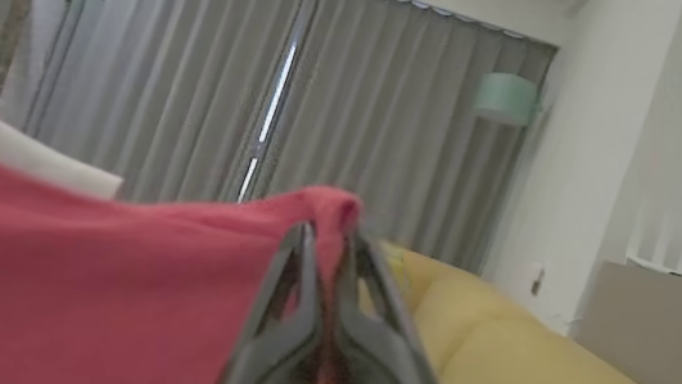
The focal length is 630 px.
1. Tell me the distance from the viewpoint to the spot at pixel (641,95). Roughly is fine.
1.84 m
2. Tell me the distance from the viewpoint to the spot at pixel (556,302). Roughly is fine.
1.93 m
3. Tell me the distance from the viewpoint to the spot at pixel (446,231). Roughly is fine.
3.65 m
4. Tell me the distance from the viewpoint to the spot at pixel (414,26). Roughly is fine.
3.72 m
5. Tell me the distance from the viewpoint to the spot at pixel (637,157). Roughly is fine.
1.73 m
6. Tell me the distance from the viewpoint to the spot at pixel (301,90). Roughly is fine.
3.77 m
